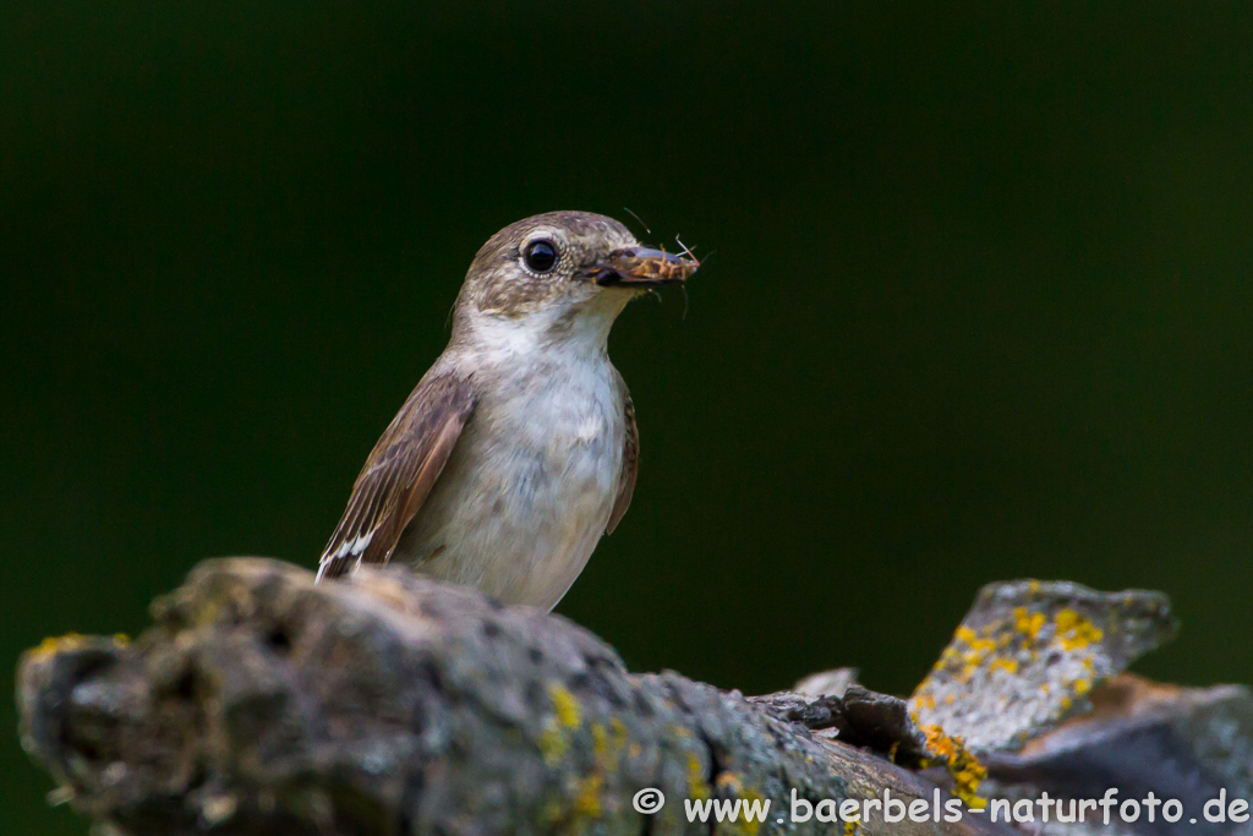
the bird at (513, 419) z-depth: 25.6 centimeters
